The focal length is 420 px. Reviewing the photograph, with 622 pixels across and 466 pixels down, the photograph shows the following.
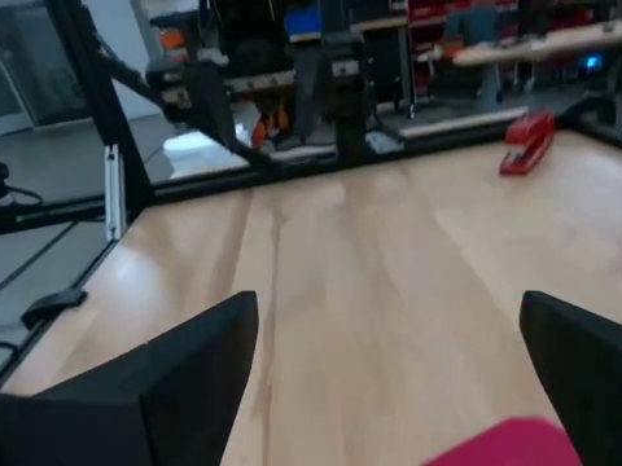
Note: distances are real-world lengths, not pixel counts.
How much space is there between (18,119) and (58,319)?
219.55 inches

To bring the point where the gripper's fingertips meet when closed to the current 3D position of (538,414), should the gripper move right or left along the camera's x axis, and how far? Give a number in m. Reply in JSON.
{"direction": "right", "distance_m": 0.115}

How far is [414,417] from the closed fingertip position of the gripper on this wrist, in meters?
0.183

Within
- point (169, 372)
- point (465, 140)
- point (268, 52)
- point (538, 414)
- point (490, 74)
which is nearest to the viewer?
point (169, 372)

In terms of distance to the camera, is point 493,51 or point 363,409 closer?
point 363,409

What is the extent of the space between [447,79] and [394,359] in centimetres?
321.6

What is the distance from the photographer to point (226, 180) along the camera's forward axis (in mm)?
704

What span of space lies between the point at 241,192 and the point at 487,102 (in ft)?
8.672

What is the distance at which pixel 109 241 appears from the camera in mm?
611

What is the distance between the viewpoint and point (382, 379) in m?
0.288

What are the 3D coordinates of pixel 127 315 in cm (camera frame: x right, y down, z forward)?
(-17.9, 8.1, 42.9)

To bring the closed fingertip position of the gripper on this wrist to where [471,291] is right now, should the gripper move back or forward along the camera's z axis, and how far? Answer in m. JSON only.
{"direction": "forward", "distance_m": 0.244}

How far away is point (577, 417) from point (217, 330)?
0.074m

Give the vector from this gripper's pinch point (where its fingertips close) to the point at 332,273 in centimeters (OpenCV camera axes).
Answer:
(0.2, 2.2, 31.4)

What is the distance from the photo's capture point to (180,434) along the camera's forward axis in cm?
7.1

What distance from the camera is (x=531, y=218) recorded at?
0.442 m

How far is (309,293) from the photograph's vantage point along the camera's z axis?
0.402 meters

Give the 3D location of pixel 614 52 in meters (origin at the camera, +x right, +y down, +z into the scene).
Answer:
(2.572, -1.535, 3.321)

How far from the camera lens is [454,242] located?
0.428m

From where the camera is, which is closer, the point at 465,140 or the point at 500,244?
the point at 500,244

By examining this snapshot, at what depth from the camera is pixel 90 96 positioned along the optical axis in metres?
0.626

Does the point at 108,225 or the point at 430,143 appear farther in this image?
the point at 430,143

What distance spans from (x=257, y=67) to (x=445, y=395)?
292 mm

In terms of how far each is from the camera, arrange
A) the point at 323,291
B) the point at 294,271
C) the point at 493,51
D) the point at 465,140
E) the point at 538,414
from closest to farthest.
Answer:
the point at 538,414 → the point at 323,291 → the point at 294,271 → the point at 465,140 → the point at 493,51

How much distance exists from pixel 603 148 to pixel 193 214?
24.08 inches

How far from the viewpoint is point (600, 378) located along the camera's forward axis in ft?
0.239

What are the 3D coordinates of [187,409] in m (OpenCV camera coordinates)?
(-0.021, 0.030, 0.073)
